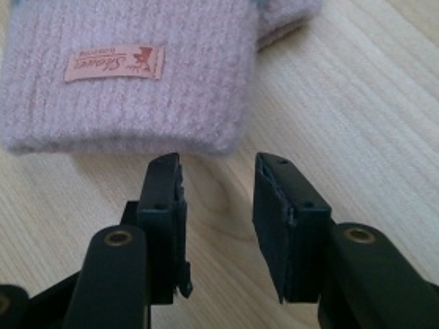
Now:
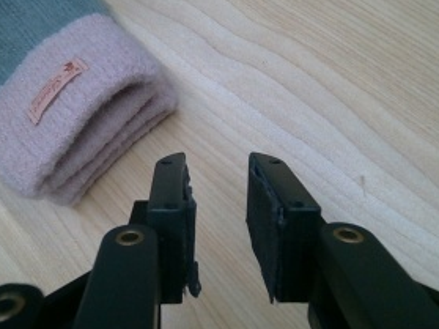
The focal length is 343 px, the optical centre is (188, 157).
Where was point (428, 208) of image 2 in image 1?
out of view
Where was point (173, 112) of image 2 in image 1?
[307, 22]
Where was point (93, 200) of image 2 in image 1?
hidden
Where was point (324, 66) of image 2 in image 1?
out of view
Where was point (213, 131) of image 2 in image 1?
[356, 52]
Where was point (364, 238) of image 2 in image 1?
on the gripper
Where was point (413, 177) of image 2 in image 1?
out of view
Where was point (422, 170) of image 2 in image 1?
out of view
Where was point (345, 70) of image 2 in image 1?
out of view
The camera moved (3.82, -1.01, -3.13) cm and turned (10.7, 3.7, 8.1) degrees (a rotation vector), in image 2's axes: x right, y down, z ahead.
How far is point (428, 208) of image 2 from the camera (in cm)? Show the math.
Same point in image 1: out of view, so can't triangulate
Depth ≈ 15.2 cm
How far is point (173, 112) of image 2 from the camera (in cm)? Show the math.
Same point in image 1: (307, 22)
Lens distortion: small
Corrected for the turn = (307, 22) rotated by (-10.7, -3.7, -8.1) degrees = (263, 81)
Parallax in x = 263 − 173 = 90 px
Pixels from centre = 263 − 188 = 75 px
Depth = (focal length × move right − pixels from centre × move ahead) / parallax = (343 × 3.82 − 75 × (-3.13)) / 90 = (1310.26 − (-234.75)) / 90 = 1545.01 / 90 = 17.2 cm
